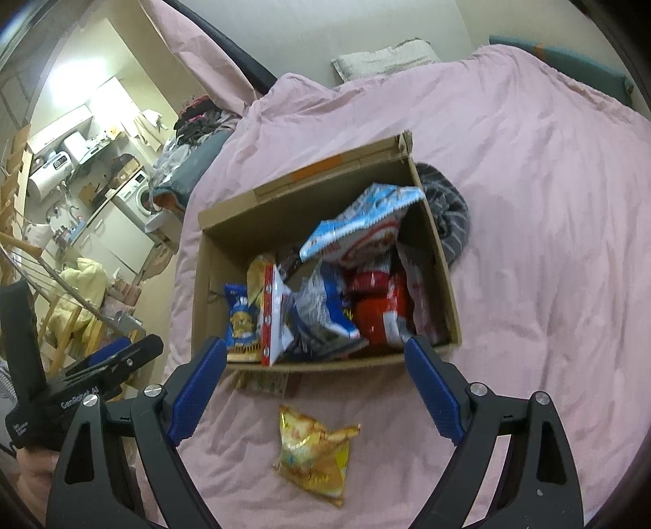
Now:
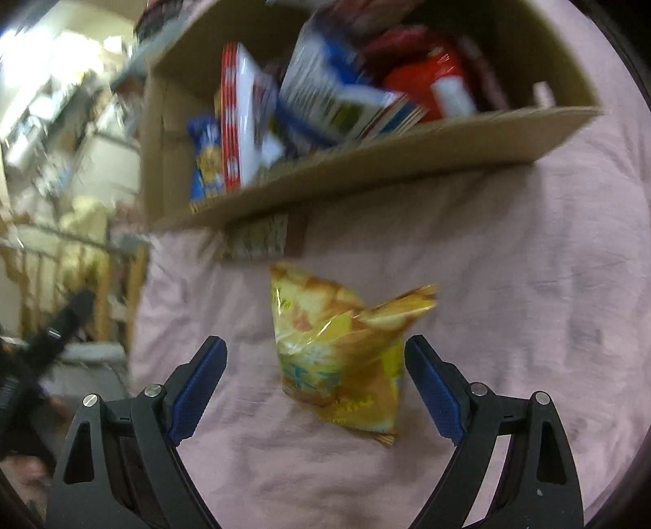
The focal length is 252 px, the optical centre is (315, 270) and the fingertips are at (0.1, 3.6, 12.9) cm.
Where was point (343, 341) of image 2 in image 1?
[315, 445]
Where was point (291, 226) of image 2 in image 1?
[290, 379]
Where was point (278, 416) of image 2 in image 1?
[268, 489]
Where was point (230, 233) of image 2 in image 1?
[247, 373]
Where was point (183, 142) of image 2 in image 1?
[220, 298]
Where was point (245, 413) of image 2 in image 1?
[244, 486]
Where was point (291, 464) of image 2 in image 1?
[273, 519]
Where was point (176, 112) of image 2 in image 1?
[218, 275]
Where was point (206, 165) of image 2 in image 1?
[237, 323]
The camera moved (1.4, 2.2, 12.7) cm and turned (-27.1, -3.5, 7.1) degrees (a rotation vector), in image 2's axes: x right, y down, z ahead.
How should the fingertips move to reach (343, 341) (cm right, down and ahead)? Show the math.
Match in image 1: (315, 445)
Lens distortion: too large to triangulate
Estimated depth ≈ 9.6 cm
Right of the camera = (x − centre x) × depth ÷ focal length = (343 − 315) × 9.6 ÷ 252 = 1.1 cm
Down from the camera = (y − centre y) × depth ÷ focal length = (341 − 270) × 9.6 ÷ 252 = 2.7 cm
From the fingertips = (right, down, depth) − fingertips = (1.1, 2.7, 9.6) − (0.1, 3.6, 12.9) = (1.0, -0.9, -3.3) cm
Would closing now pinch that exact spot? maybe
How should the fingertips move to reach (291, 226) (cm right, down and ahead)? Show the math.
Match in image 1: (290, 379)
Lens distortion: too large to triangulate
Estimated depth ≈ 18.7 cm
Right of the camera = (x − centre x) × depth ÷ focal length = (291 − 315) × 18.7 ÷ 252 = -1.8 cm
Down from the camera = (y − centre y) × depth ÷ focal length = (226 − 270) × 18.7 ÷ 252 = -3.3 cm
From the fingertips = (right, down, depth) − fingertips = (-1.8, -3.3, 18.7) − (0.1, 3.6, 12.9) = (-1.9, -6.9, 5.8) cm
Would closing now pinch that exact spot? no
